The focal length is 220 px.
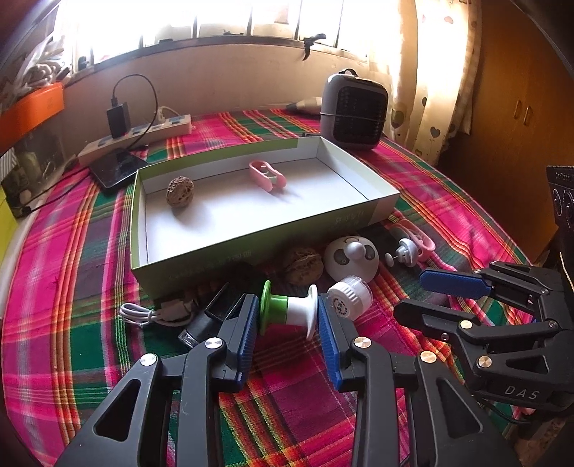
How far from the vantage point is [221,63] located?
40.0 centimetres

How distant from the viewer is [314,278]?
150 mm

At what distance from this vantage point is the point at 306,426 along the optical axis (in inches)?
3.64

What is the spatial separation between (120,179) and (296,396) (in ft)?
1.012

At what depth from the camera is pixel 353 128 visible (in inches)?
12.46

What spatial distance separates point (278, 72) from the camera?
0.475m

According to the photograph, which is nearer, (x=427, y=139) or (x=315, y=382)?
(x=315, y=382)

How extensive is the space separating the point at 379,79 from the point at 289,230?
594 millimetres

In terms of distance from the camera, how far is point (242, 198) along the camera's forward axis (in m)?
0.221

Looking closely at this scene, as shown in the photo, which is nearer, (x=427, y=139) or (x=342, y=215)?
(x=342, y=215)

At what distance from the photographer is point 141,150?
0.308 m

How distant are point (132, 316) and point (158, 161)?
0.816ft

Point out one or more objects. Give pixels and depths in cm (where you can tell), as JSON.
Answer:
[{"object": "worktop", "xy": [90, 323]}, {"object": "box", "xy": [201, 266], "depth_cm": 13.5}, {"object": "green-and-white spool", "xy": [290, 311], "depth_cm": 11.4}]

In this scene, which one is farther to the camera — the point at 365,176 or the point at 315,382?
the point at 365,176

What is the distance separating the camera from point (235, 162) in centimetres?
24.8

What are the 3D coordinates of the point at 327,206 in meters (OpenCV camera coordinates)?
(0.042, -0.040, 0.226)

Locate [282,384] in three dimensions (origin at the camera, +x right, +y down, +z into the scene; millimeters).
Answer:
(-2, 81, 110)

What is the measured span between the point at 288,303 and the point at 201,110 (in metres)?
0.564
